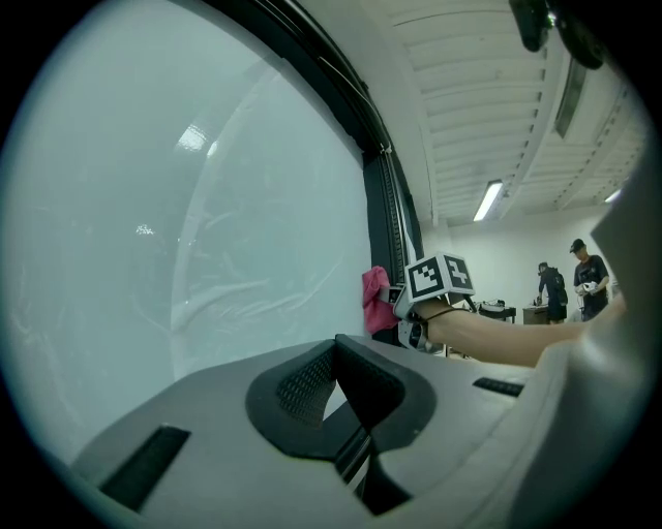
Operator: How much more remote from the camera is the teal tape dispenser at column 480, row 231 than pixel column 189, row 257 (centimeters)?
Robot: I can't tell, because I don't see any teal tape dispenser.
Operator: Find the cloth and give the pixel.
Robot: column 374, row 300
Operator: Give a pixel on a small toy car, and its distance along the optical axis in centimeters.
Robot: I can't answer that: there isn't a small toy car in the photo.
